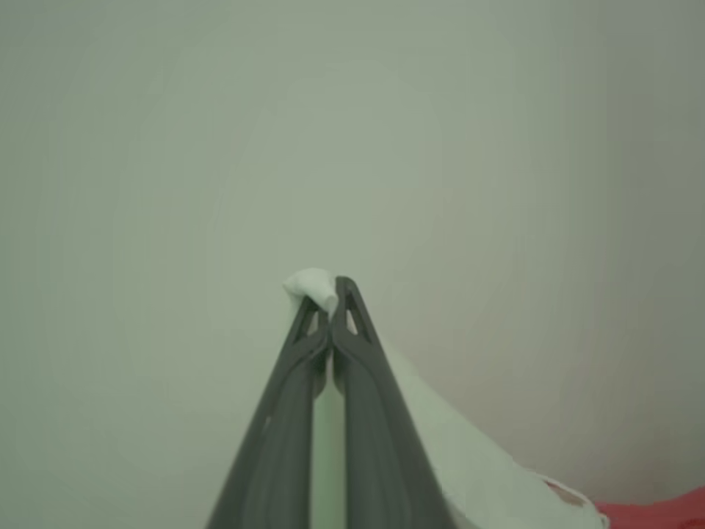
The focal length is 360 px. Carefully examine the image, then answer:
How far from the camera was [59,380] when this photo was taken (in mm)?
191

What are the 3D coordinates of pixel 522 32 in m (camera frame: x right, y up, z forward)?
(0.201, 0.275, 0.435)

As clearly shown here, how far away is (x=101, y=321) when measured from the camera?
7.95 inches

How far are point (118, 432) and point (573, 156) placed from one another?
1.704 feet

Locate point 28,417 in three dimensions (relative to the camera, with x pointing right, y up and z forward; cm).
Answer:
(-18.9, -8.9, 18.2)

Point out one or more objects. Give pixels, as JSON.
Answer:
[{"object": "garment", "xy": [311, 283]}]

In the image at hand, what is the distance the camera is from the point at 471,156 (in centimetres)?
40.2

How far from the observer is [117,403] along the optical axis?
19.9cm

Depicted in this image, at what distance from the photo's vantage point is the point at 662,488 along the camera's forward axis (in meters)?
0.338

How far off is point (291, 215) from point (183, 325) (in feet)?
0.564

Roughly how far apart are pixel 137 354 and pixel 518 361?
28.8 cm

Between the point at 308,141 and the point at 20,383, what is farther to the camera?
the point at 308,141

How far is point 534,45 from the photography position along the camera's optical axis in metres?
0.433

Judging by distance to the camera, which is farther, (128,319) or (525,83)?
(525,83)

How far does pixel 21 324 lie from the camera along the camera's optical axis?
0.618ft

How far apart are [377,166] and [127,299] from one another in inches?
10.58

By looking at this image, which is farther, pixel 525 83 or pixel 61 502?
pixel 525 83

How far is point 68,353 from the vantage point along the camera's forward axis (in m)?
0.194
